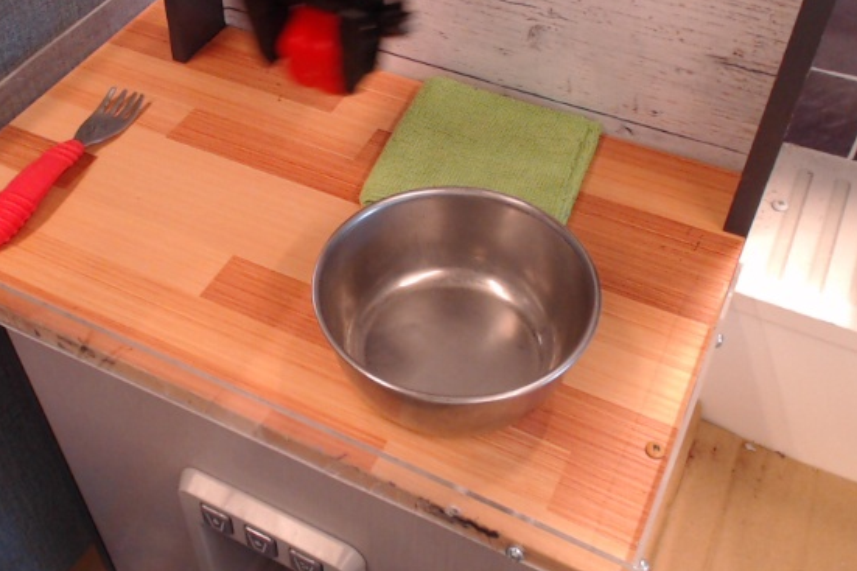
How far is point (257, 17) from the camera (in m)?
0.461
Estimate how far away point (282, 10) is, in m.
0.472
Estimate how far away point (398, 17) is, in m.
0.430
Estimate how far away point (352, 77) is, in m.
0.456
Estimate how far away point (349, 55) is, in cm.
44.6
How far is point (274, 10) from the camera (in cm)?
46.8
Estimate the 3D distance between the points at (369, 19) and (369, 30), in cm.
0.6
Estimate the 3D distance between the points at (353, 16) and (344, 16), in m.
0.005
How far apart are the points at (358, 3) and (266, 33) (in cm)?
5.9
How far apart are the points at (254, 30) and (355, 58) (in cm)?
5.8
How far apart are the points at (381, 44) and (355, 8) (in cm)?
3.9
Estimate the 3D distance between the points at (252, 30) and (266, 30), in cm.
0.8
